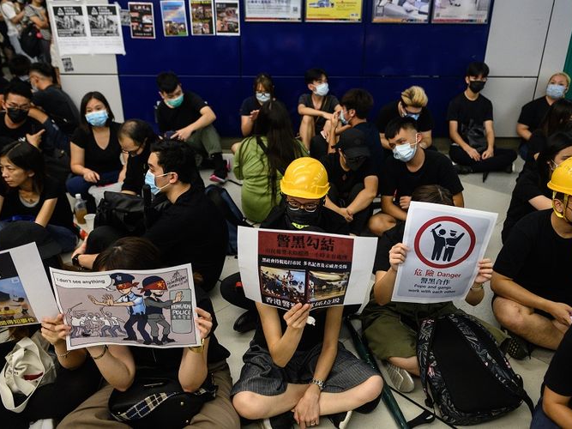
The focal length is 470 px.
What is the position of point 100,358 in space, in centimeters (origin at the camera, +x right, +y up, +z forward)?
(-71, -55, 183)

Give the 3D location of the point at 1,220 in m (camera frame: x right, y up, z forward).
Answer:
(-2.05, -0.04, 3.45)

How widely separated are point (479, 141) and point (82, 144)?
4248 mm

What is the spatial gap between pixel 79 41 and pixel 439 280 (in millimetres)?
5121

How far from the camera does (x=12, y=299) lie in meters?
1.84

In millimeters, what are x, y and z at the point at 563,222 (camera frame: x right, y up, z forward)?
(1408, -41, 2359)

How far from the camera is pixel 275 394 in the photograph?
209 centimetres

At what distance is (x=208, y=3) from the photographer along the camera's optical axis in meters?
5.31

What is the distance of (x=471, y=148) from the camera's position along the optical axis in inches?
211

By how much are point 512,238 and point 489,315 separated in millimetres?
776

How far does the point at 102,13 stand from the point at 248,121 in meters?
2.09

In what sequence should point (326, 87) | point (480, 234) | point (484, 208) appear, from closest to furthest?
point (480, 234), point (484, 208), point (326, 87)

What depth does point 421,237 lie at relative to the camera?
2051 millimetres

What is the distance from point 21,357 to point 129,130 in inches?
80.7

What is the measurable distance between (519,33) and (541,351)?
165 inches

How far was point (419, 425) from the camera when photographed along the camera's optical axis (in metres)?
2.23

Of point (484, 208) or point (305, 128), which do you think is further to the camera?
point (305, 128)

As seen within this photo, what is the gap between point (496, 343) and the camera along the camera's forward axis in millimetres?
2313

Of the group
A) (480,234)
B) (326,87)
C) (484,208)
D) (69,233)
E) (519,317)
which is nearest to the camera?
(480,234)

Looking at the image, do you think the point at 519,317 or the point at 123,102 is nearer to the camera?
the point at 519,317

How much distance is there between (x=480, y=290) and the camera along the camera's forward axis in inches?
91.0

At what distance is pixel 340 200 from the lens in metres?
3.74

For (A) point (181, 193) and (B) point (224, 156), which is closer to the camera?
(A) point (181, 193)
